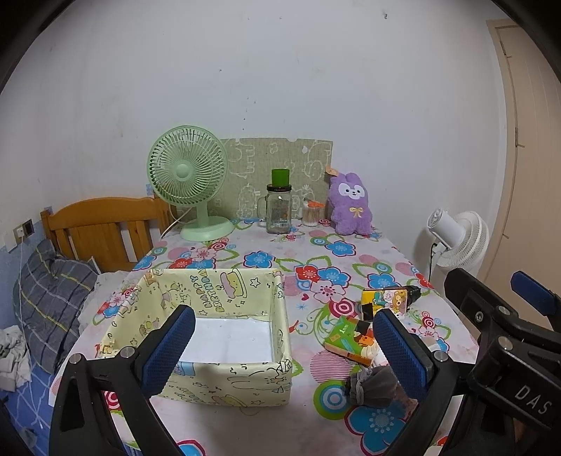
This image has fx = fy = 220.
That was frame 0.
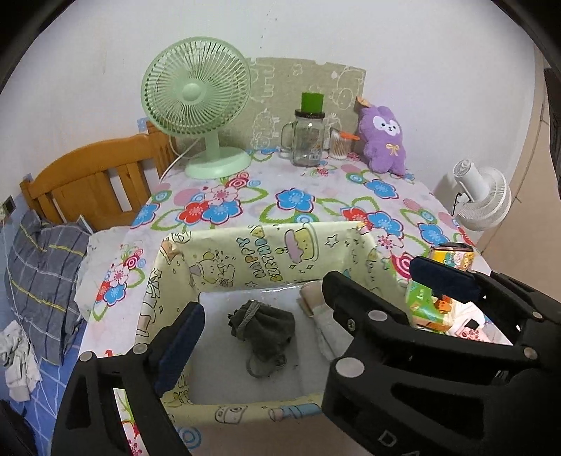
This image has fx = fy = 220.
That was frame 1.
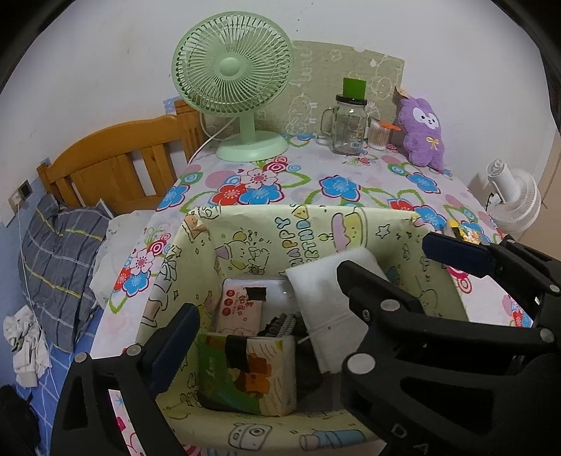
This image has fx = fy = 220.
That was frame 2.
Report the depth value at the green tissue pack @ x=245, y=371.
roughly 12 cm
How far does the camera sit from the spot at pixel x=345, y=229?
roughly 17 cm
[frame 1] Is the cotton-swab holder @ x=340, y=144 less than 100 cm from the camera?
yes
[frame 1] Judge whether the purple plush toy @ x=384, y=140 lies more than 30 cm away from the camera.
yes
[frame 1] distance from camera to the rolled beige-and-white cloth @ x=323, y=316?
roughly 21 cm
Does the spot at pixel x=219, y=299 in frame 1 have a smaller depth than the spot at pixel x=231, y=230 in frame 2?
no
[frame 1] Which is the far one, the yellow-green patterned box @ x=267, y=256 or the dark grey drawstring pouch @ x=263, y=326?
the yellow-green patterned box
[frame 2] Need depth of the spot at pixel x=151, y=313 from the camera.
roughly 10 cm
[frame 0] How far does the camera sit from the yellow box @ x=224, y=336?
roughly 29 cm
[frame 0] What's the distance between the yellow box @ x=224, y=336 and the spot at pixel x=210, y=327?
roughly 3 cm
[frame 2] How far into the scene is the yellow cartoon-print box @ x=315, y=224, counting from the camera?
roughly 17 cm
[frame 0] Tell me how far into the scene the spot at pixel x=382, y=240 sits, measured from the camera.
roughly 61 cm
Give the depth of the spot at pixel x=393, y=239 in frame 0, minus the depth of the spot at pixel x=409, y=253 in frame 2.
67 cm
